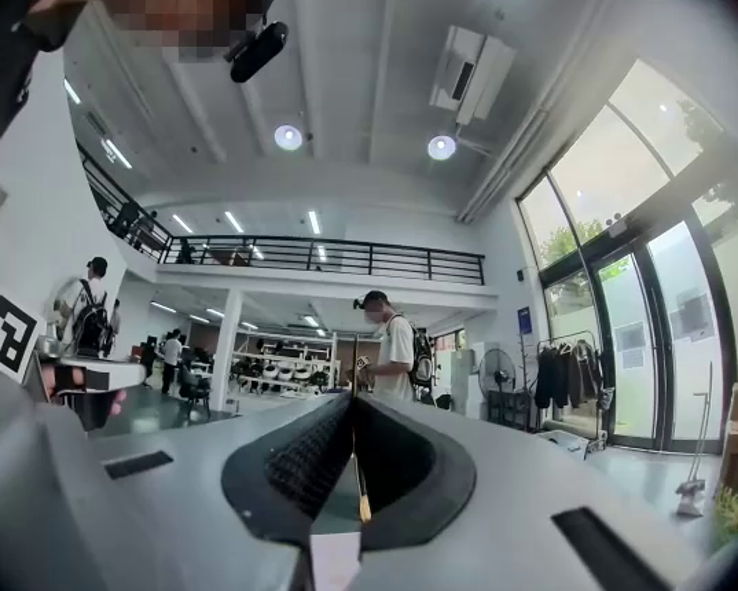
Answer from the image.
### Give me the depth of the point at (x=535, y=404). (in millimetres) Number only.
2422

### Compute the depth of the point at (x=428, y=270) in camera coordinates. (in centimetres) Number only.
426.3

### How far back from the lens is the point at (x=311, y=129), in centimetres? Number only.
379.2

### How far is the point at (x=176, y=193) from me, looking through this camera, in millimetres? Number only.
4113

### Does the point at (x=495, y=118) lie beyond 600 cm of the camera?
No

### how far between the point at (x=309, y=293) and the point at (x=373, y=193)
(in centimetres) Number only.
284.4

